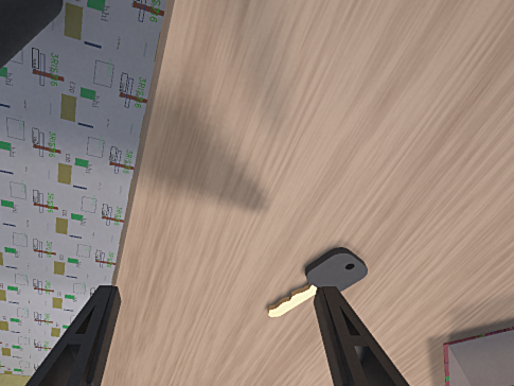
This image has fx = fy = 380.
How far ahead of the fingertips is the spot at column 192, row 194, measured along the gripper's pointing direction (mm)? 33 millimetres
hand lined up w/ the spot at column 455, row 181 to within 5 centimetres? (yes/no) no
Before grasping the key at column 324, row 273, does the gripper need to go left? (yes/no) no
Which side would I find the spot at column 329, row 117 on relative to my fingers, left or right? right
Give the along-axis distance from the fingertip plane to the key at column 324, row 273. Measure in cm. 3.3 centimetres
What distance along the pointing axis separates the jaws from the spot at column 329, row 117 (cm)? 3.4 centimetres
